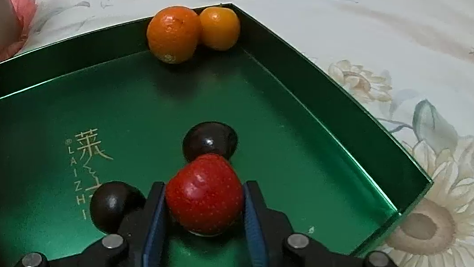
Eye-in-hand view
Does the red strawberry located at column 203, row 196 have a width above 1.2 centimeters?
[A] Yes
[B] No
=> [A]
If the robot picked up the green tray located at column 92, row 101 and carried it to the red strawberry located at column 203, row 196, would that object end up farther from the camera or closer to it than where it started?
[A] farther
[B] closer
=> [B]
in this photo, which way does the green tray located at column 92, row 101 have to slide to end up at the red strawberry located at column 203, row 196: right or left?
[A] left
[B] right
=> [B]
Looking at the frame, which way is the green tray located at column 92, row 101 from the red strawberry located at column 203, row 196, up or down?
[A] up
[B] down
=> [A]
